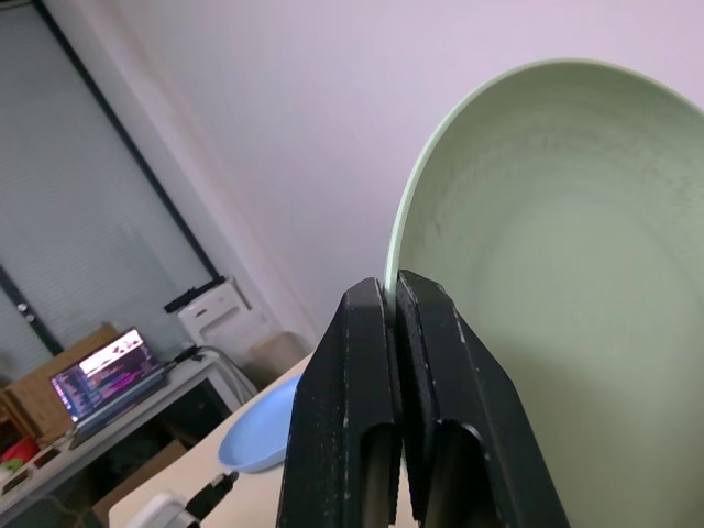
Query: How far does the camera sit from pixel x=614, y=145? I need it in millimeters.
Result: Approx. 154mm.
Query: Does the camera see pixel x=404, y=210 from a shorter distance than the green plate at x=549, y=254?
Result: Yes.
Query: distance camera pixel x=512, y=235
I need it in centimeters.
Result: Approx. 13.7cm.
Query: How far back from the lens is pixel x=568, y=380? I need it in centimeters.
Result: Approx. 12.9cm.
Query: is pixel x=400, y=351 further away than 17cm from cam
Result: No.
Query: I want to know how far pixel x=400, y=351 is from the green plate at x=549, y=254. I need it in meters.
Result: Approx. 0.085m.
